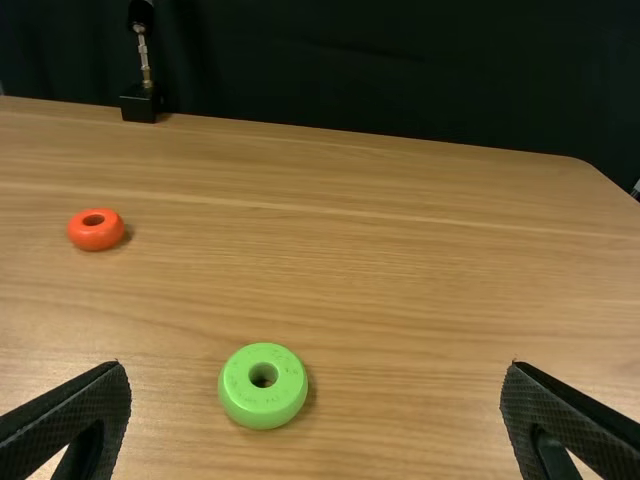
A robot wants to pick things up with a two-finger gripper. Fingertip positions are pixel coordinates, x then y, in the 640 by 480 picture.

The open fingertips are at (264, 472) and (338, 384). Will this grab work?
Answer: No

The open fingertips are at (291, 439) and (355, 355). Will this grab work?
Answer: No

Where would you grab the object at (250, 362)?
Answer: [[201, 391], [323, 393]]

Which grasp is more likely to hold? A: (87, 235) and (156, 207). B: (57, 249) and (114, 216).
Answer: B

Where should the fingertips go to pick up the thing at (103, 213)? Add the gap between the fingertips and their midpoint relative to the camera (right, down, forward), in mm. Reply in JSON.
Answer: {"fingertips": [[55, 245], [137, 227]], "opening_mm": 65, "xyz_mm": [-187, -5, 336]}

